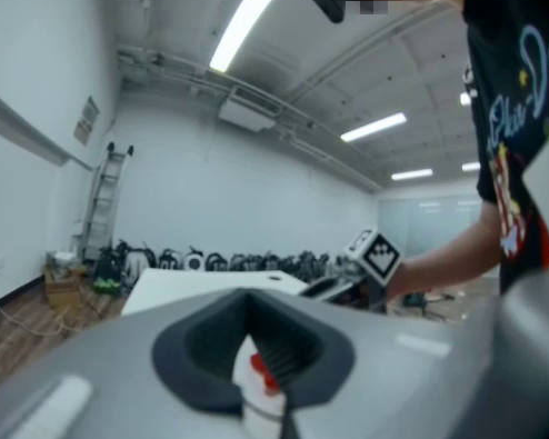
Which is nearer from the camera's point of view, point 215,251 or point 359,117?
point 215,251

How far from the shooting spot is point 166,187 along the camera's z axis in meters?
2.341

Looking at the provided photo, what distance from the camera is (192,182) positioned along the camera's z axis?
2.615 meters

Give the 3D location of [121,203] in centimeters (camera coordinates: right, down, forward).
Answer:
(-230.8, -19.6, 191.3)

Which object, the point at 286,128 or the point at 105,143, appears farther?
the point at 286,128

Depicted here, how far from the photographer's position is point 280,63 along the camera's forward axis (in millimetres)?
2077

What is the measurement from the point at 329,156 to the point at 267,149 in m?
1.559

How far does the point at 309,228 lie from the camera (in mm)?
4310

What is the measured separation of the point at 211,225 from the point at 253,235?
0.897 m

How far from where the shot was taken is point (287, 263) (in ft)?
10.217

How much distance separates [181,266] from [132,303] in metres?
2.220

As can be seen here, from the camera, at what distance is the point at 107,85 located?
1.153 metres

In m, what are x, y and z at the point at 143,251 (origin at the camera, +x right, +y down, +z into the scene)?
(-1.811, 0.498, 1.922)

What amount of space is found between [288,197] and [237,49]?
3.017 meters

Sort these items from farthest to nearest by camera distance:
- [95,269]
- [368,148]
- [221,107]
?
[368,148]
[221,107]
[95,269]

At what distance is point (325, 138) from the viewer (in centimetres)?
424.8

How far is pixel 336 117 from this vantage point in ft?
11.820

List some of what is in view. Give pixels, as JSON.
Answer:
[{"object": "strawberry", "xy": [265, 373]}]
